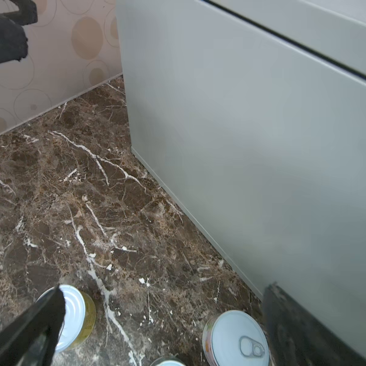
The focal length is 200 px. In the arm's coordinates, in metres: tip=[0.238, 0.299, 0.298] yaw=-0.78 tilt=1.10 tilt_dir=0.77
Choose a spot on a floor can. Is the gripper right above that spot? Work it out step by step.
Floor can: pixel (236, 338)
Spot straight below the gripper: (157, 327)
Gap right in the image ≈ 0.105 m
Gap up in the image ≈ -0.015 m
Image right, in the arm's axes = (cos(yaw), sin(yaw)) = (cos(-0.78), sin(-0.78)) = (0.711, -0.703)
Image up, in the arm's axes = (-sin(yaw), cos(yaw)) = (0.703, 0.711)
Move = gap right * image right + gap up * image up = 0.105 * (0.711, -0.703) + (-0.015) * (0.703, 0.711) = (0.064, -0.084) m
Goal = tip + move = (0.238, 0.299) + (0.064, -0.084) = (0.302, 0.215) m
Distance to move = sqrt(0.064^2 + (-0.084)^2) = 0.106 m
Lined up (within 0.02 m)? 0.106 >= 0.02, so no
